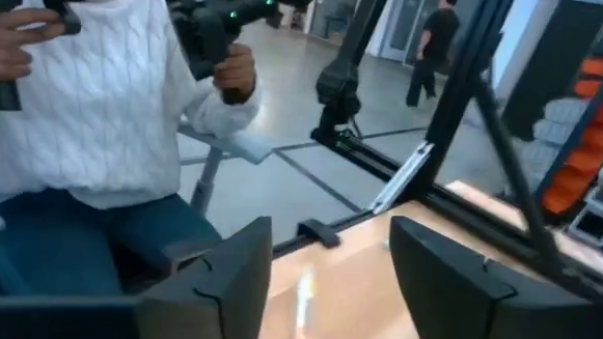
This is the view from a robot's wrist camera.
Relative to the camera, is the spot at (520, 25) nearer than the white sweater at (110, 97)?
No.

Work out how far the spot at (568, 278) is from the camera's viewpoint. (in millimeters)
449 mm.

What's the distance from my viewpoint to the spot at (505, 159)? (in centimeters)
48 cm.

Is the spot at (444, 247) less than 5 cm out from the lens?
No.

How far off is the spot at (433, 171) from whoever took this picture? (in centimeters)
57 cm.

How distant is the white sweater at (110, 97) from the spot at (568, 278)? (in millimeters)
693 mm.

